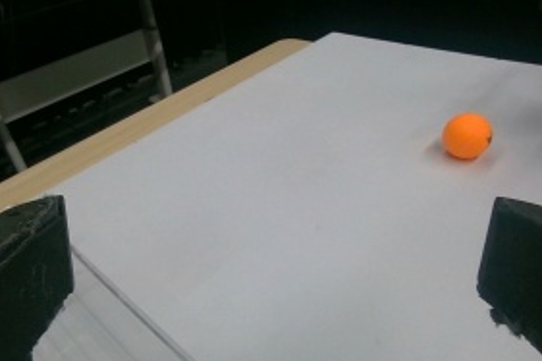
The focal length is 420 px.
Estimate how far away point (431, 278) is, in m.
0.286
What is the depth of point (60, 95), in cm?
173.6
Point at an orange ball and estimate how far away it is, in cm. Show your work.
Pixel: (467, 130)
Edges: (449, 152), (483, 118)
Span in the image = √((483 - 449)² + (152 - 118)²) = 48 px
Real span ≈ 4.0 cm
Distance from the camera = focal length · real span / span in the image = 420 · 4.0 / 48 = 35.0 cm
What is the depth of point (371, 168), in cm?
39.1
